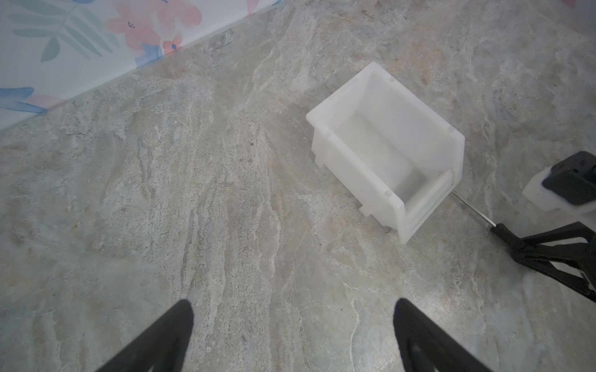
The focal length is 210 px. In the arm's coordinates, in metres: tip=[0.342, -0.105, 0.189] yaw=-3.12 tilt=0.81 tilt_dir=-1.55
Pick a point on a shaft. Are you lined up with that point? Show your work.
Shaft: pixel (473, 207)
Going straight down, the gripper lands at: (296, 280)
Error right in the image ≈ 0.241 m
Error up in the image ≈ 0.084 m
Image right, in the arm's axes = (cos(yaw), sin(yaw)) = (cos(-3.12), sin(-3.12)) = (-1.000, -0.022)
Image up, in the arm's axes = (-sin(yaw), cos(yaw)) = (0.022, -1.000)
Move = error right · image right + error up · image up = 0.241 · (-1.000, -0.022) + 0.084 · (0.022, -1.000) = (-0.239, -0.089) m
Target = tip + move = (0.342, -0.105) + (-0.239, -0.089) = (0.103, -0.194) m
Distance to move = √((-0.239)² + (-0.089)²) = 0.255 m
Lined up (within 0.02 m)? 0.255 ≥ 0.02, so no
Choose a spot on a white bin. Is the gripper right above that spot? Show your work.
White bin: pixel (354, 174)
Going straight down, the gripper lands at: (296, 280)
Error right in the image ≈ 0.069 m
Error up in the image ≈ 0.110 m
Image right, in the arm's axes = (cos(yaw), sin(yaw)) = (cos(-3.12), sin(-3.12)) = (-1.000, -0.022)
Image up, in the arm's axes = (-sin(yaw), cos(yaw)) = (0.022, -1.000)
Move = error right · image right + error up · image up = 0.069 · (-1.000, -0.022) + 0.110 · (0.022, -1.000) = (-0.067, -0.112) m
Target = tip + move = (0.342, -0.105) + (-0.067, -0.112) = (0.275, -0.217) m
Distance to move = √((-0.067)² + (-0.112)²) = 0.131 m
Lined up (within 0.02 m)? 0.131 ≥ 0.02, so no
